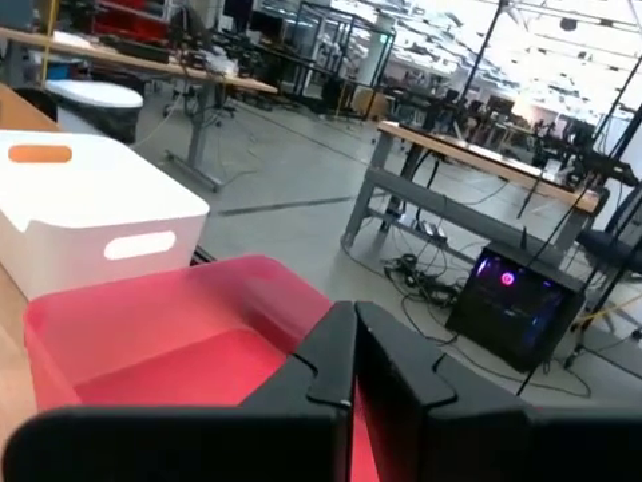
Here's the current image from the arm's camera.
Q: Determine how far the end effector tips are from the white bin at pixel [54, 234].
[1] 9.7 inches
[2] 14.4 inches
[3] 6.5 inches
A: [1]
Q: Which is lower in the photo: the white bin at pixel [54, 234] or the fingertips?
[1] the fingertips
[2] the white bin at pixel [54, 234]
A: [1]
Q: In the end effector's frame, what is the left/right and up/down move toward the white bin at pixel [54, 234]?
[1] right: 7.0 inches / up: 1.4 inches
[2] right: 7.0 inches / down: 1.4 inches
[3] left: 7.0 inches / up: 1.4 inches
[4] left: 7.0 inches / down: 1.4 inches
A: [4]
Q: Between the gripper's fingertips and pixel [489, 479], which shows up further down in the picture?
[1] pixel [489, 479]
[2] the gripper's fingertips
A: [1]
